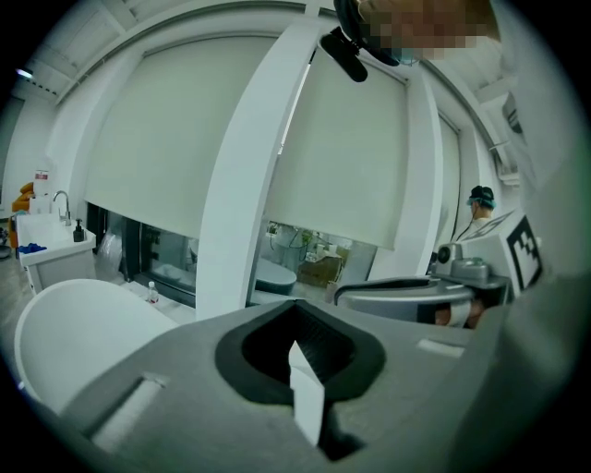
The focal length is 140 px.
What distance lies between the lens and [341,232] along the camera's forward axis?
2.321ft

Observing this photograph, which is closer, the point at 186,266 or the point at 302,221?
the point at 302,221

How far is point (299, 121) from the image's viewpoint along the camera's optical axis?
630 mm

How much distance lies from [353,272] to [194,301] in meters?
1.18

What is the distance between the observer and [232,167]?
47.2 cm

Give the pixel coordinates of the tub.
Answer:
(75, 333)

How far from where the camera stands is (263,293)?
1.15 meters

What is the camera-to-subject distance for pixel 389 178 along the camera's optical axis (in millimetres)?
716

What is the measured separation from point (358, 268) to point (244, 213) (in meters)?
0.91

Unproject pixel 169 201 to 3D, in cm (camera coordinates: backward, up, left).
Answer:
(-58.3, 17.5, 67.2)

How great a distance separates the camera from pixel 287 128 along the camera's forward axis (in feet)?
2.07

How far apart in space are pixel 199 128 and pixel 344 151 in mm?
808

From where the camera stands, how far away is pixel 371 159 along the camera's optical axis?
691mm

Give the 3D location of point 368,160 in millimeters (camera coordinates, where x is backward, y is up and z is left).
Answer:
(-690, 426, -418)

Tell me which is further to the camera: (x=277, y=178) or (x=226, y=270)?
(x=277, y=178)

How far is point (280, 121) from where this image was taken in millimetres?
469

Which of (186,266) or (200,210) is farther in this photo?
(186,266)

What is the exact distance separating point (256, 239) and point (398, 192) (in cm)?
87.3
